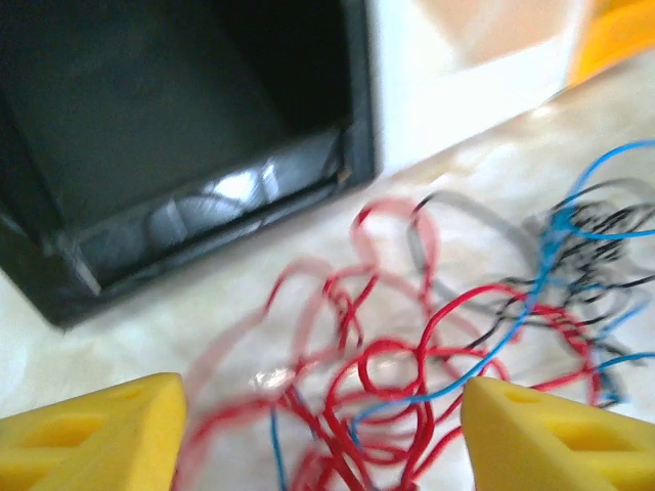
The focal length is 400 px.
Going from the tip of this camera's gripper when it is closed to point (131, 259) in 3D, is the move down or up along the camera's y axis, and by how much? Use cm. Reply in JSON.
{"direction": "up", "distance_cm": 3.1}

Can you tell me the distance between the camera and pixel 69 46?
172mm

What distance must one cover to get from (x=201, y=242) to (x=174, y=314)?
0.039m

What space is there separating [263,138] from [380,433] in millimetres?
133

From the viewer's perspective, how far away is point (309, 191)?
142 millimetres

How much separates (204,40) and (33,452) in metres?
0.184

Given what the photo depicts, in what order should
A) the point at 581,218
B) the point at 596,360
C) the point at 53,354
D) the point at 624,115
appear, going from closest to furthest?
the point at 53,354 < the point at 596,360 < the point at 581,218 < the point at 624,115

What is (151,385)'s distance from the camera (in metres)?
0.083

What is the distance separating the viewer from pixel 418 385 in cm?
16.1

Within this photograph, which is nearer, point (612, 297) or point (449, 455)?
point (449, 455)

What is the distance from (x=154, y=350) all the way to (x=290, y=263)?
0.061 m

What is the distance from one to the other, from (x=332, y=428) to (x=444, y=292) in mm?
77

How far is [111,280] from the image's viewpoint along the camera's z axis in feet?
0.382

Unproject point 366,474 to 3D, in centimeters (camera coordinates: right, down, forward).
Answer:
(1.7, 8.2, 14.5)

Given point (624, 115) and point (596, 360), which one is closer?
point (596, 360)

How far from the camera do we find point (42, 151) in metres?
0.155

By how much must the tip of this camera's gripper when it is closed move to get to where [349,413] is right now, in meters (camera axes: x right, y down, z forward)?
(0.010, 0.029, 0.060)

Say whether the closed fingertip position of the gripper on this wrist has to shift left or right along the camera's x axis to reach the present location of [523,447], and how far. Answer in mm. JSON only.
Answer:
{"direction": "right", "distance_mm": 34}

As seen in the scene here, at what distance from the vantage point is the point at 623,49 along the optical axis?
8.57 inches

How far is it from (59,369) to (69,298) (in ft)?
0.141

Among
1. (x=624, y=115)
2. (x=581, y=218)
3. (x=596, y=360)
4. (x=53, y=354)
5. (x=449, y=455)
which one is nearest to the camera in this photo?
(x=53, y=354)

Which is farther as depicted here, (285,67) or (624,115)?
(624,115)

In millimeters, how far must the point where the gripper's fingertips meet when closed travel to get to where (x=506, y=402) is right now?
39

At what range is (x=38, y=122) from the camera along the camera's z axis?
0.519 ft

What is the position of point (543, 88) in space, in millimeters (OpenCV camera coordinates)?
(107, -77, 191)

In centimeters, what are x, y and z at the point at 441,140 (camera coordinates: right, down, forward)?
(5.0, -4.5, 16.7)

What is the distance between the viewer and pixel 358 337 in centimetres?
16.5
